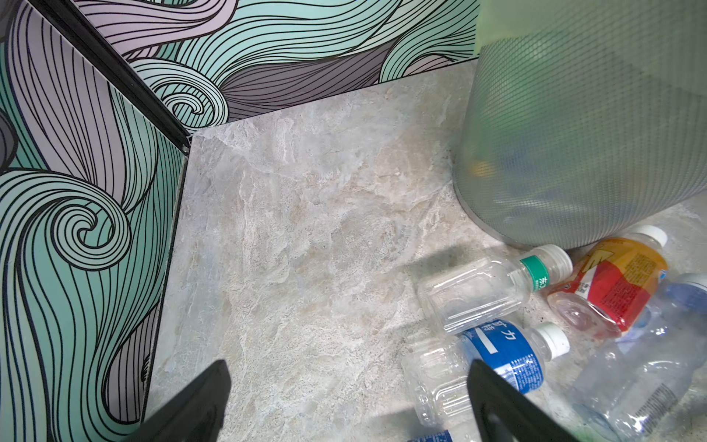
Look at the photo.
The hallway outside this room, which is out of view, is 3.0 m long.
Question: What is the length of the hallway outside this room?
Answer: The hallway is 3.0 m long.

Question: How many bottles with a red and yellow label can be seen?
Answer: There is one bottle with a red and yellow label.

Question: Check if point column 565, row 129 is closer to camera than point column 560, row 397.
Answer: yes

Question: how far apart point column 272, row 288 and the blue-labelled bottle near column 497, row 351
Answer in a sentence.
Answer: The segment joining point column 272, row 288 and the blue-labelled bottle near column 497, row 351 has a length of 27.5 cm.

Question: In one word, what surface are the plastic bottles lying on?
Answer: Floor

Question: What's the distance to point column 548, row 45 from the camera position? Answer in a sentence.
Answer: The image puts point column 548, row 45 at a depth of 16.3 cm.

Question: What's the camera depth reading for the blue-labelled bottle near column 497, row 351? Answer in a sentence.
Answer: From the lens, the blue-labelled bottle near column 497, row 351 is about 23.3 cm away.

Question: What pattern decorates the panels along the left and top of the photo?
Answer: Swirling, wave-like black lines

